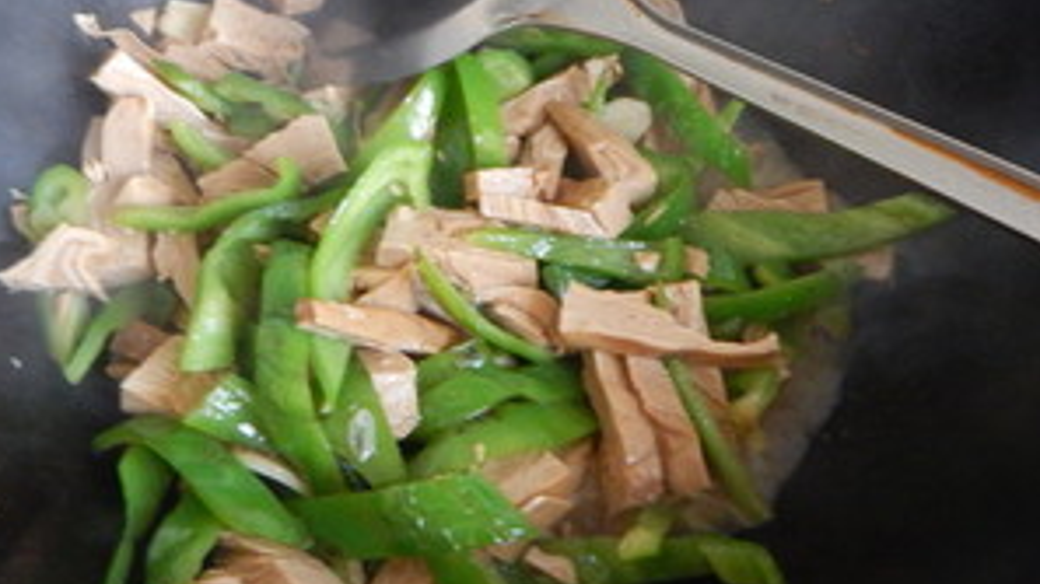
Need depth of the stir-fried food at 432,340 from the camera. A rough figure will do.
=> 42 cm.
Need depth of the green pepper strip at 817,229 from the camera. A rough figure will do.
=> 44 cm.
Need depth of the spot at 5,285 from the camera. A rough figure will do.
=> 44 cm.
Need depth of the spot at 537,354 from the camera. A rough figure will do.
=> 43 cm.
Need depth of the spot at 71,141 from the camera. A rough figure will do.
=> 47 cm.
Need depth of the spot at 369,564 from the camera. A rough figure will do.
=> 41 cm.
